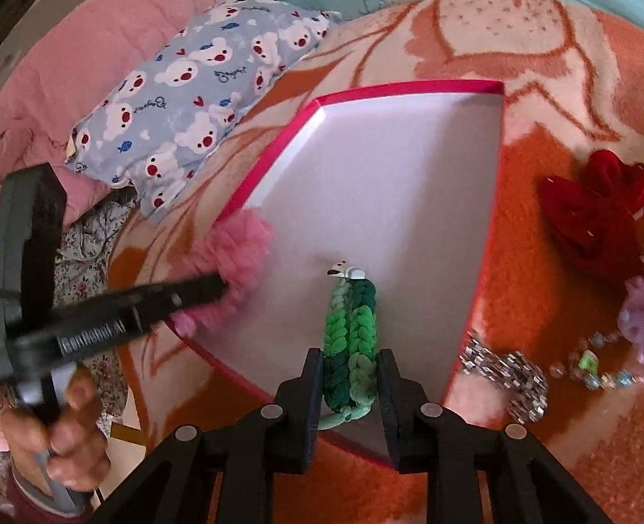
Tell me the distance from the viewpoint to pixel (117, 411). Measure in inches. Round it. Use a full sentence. From the viewpoint of this photo, pixel (117, 411) is 18in away.
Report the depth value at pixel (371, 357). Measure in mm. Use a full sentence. Measured from the camera, pixel (371, 357) is 114mm away.
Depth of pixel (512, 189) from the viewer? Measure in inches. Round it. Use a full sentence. In this image, the depth of pixel (512, 189) is roughly 6in.
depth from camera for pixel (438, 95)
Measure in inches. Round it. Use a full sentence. Along the camera's viewing axis, pixel (438, 95) is 8in out.
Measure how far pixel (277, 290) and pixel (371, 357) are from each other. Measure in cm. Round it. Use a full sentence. Between pixel (277, 290) and pixel (371, 357), the distance is 10cm.
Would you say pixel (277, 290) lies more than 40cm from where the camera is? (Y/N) N
